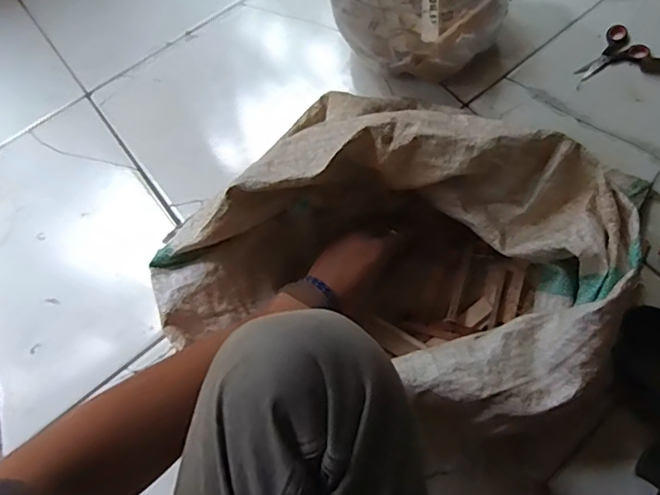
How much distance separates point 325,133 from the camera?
0.558m

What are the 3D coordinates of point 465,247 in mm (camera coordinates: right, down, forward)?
(163, -1, 610)

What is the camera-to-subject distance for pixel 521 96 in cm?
70.1

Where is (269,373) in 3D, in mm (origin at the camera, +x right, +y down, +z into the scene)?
(-33, 75, 343)

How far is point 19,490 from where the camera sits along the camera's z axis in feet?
1.153

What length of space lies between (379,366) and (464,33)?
47.0 cm

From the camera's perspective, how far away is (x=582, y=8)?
0.719 metres

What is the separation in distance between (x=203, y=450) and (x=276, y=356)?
0.252ft

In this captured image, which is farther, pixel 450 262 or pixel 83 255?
pixel 83 255

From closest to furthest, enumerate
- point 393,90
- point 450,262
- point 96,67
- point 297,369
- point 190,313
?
1. point 297,369
2. point 190,313
3. point 450,262
4. point 393,90
5. point 96,67

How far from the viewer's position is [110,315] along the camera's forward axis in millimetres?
704

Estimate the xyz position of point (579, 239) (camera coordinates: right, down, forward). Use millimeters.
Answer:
(240, -7, 470)

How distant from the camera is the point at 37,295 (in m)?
0.745

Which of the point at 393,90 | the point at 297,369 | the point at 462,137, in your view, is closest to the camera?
the point at 297,369

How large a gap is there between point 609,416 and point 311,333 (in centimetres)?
40.4

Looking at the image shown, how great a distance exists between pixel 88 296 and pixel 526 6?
28.58 inches

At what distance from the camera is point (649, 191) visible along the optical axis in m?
0.602

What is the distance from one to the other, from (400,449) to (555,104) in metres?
0.532

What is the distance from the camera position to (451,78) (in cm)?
70.2

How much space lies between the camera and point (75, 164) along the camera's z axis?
806mm

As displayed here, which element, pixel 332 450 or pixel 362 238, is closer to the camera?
pixel 332 450

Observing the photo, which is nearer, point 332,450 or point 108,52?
point 332,450

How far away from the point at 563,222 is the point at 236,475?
0.365 m
